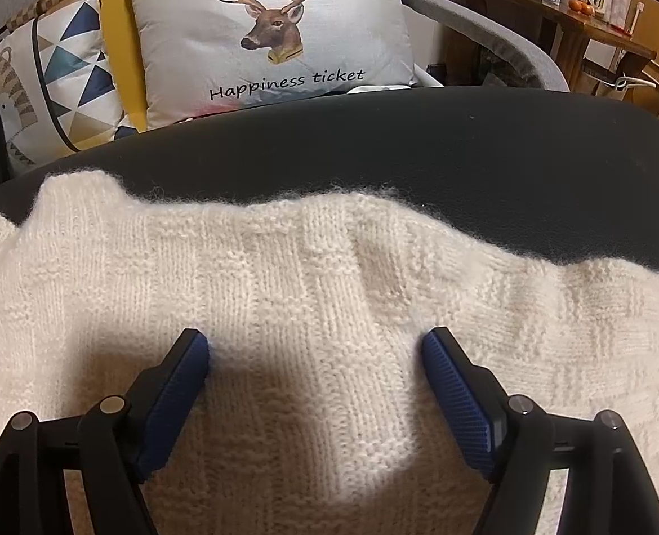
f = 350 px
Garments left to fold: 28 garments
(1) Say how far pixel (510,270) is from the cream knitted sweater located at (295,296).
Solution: 0.081 meters.
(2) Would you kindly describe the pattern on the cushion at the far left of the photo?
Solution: It has a pattern of triangles in blue, grey and tan tones on a white background.
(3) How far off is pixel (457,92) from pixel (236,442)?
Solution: 0.262 meters.
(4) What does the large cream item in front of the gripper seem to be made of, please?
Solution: It seems to be made of a soft, fuzzy knitted yarn.
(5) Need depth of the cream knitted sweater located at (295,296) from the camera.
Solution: 0.111 meters.
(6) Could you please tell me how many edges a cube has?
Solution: 12 edges
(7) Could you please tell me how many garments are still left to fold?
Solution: 28 garments
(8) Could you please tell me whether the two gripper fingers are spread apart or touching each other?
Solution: Spread apart
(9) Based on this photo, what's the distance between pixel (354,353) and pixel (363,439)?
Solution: 0.026 meters.
